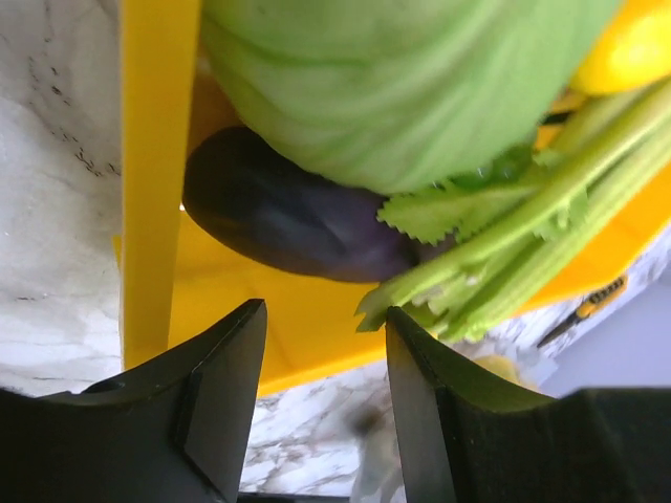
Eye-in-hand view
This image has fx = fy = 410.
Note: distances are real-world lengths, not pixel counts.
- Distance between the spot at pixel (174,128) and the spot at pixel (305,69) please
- 2.7 cm
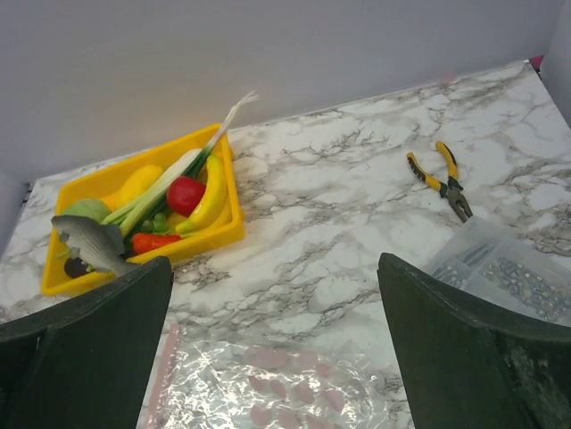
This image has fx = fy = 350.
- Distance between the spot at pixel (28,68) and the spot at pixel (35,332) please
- 74.3 cm
